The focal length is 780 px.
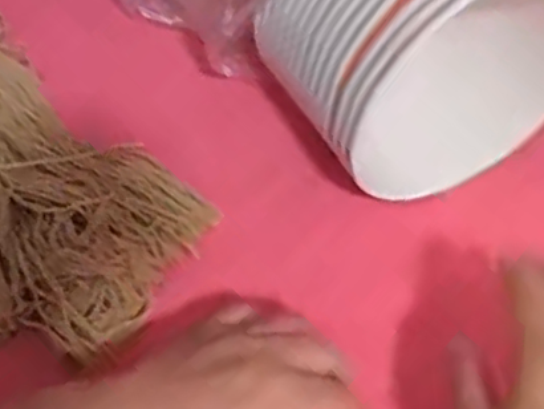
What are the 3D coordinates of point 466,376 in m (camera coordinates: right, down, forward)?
(0.082, 0.073, 0.357)

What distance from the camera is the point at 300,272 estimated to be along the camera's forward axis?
45.0 cm

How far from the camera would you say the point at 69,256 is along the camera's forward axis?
0.396 m

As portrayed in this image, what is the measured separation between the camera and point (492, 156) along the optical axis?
0.500 m

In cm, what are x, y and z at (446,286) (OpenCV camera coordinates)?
(9.8, 4.5, 46.5)

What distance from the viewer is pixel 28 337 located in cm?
39.5

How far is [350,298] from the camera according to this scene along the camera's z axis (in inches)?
17.71

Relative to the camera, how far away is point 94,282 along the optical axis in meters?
0.388

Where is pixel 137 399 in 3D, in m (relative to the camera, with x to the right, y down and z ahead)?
(-0.054, 0.076, 0.317)

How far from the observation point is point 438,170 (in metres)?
0.492

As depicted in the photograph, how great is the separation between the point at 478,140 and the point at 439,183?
35 mm

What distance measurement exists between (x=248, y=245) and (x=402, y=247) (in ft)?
0.302

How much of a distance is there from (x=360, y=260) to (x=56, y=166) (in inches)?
7.12

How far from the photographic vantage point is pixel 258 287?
1.439ft

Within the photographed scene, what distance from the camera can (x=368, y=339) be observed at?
438 millimetres
